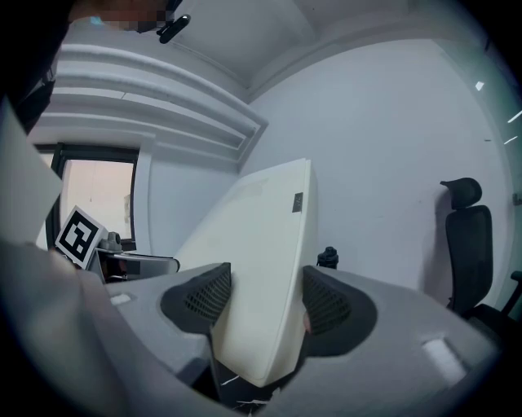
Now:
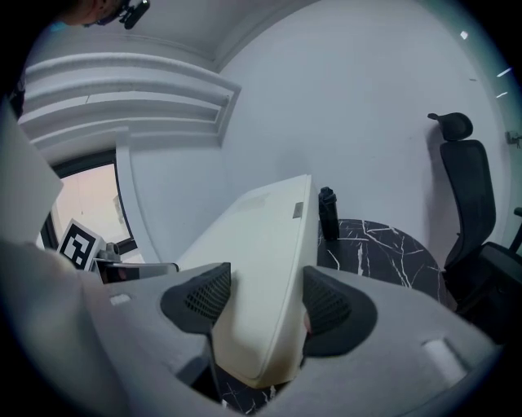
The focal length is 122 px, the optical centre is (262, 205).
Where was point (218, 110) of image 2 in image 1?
[243, 139]
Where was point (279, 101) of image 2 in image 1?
[301, 146]
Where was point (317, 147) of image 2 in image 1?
[329, 199]
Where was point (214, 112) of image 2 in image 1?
[238, 140]
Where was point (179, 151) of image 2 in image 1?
[198, 170]
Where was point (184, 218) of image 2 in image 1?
[188, 236]
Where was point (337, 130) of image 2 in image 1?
[351, 186]
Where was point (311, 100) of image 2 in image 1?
[332, 152]
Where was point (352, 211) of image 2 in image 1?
[352, 265]
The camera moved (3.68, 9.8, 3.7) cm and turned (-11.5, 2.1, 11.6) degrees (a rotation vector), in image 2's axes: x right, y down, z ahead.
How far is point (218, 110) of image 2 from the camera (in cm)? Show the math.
Same point in image 1: (243, 139)
Lens distortion: too large to triangulate
Depth ≈ 125.1 cm
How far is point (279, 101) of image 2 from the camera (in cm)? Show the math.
Same point in image 1: (301, 146)
Lens distortion: too large to triangulate
Depth ≈ 81.1 cm
